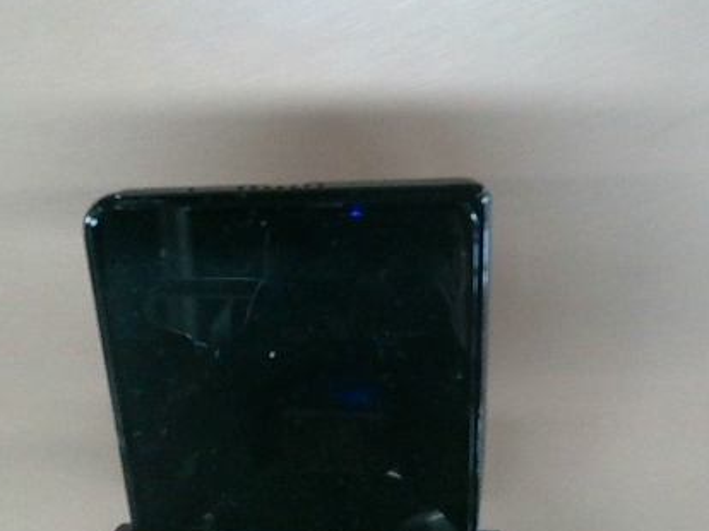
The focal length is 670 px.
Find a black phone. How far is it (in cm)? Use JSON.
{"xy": [293, 331], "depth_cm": 11.7}
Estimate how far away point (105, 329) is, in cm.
12.0
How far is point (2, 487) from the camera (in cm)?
22.0
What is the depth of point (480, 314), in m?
0.115
